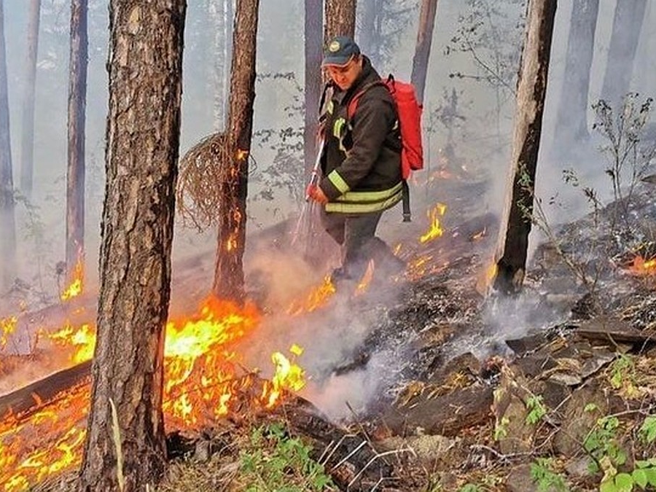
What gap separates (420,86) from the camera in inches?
615

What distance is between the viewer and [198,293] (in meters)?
9.15

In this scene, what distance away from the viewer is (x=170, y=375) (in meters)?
4.83

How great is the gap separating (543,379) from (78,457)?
307 centimetres

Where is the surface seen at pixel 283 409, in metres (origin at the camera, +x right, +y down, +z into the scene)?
(-0.29, 1.09, 4.20)

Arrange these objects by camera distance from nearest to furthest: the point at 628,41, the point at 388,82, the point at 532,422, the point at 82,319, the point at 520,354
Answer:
1. the point at 532,422
2. the point at 520,354
3. the point at 388,82
4. the point at 82,319
5. the point at 628,41

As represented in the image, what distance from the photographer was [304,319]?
653 centimetres

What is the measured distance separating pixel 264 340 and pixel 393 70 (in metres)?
27.0

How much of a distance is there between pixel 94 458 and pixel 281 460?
1091 mm

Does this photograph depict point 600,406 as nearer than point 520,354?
Yes

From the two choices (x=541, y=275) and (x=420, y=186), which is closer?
(x=541, y=275)

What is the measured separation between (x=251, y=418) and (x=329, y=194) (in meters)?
2.28

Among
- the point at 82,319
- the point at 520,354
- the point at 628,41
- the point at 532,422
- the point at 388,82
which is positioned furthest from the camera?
the point at 628,41

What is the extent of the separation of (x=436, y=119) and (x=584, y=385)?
26505 mm

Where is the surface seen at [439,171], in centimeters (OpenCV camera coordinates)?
(407, -272, 2311)

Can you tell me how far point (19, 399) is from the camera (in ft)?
14.7

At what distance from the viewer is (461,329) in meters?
5.64

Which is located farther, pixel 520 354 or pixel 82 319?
pixel 82 319

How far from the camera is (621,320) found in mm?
4298

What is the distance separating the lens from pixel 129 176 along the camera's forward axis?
11.5 feet

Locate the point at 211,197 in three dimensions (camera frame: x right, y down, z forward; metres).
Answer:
(-1.17, -0.48, 6.32)

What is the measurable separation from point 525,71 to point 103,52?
41268mm

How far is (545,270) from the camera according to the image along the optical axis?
6.26m
